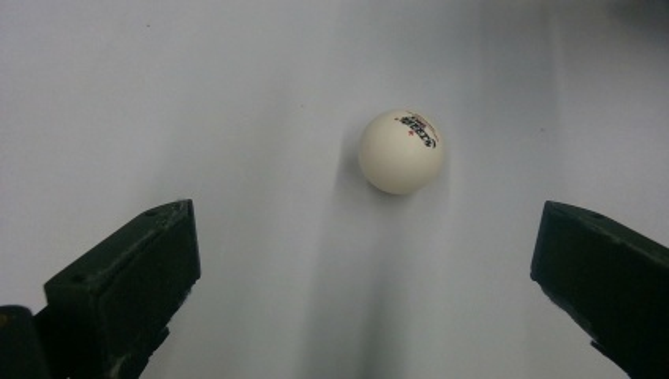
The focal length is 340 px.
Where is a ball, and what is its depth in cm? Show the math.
Position in the image: (401, 149)
Edges: (358, 153), (444, 153)
Size in the image = 444 − 358 = 86 px
Real size ≈ 3.8 cm
Depth = focal length × real size / size in the image = 340 × 3.8 / 86 = 15.0 cm
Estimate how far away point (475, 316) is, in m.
0.157
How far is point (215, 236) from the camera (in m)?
0.177
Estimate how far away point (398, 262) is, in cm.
16.8
